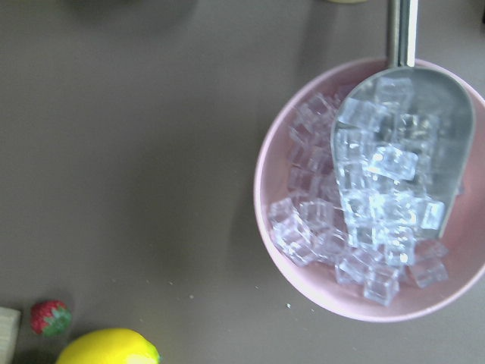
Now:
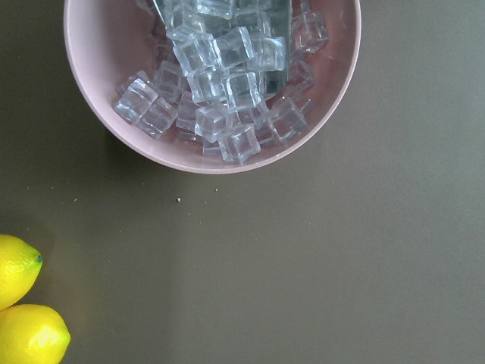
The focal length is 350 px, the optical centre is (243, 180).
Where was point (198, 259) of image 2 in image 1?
[299, 363]
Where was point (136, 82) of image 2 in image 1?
[293, 216]
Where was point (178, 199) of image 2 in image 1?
[287, 305]
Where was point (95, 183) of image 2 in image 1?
[212, 282]
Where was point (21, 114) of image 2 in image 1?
[151, 210]
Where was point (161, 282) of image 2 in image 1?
out of view
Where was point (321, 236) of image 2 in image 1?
[415, 350]
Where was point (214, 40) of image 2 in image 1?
[380, 197]
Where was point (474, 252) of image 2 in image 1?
out of view
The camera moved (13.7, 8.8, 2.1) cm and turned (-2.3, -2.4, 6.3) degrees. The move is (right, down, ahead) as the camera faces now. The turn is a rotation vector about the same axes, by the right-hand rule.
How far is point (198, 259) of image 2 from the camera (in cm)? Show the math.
In image 1: (299, 363)
Lens distortion: small
Corrected for the turn = (299, 363) rotated by (2.3, 2.4, -6.3) degrees = (332, 339)
Shift in x = 332 - 198 = 134 px
Pixels from centre = 332 - 243 = 89 px
Depth = (focal length · move right - pixels from centre · move ahead) / shift = (350 · 13.7 - 89 · 2.1) / 134 = (4795 - 186.9) / 134 = 4608.1 / 134 = 34.4 cm
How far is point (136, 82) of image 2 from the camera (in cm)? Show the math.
In image 1: (293, 216)
Lens distortion: small
Corrected for the turn = (293, 216) rotated by (2.3, 2.4, -6.3) degrees = (311, 196)
Shift in x = 311 - 136 = 175 px
Pixels from centre = 311 - 243 = 68 px
Depth = (focal length · move right - pixels from centre · move ahead) / shift = (350 · 13.7 - 68 · 2.1) / 175 = (4795 - 142.8) / 175 = 4652.2 / 175 = 26.6 cm
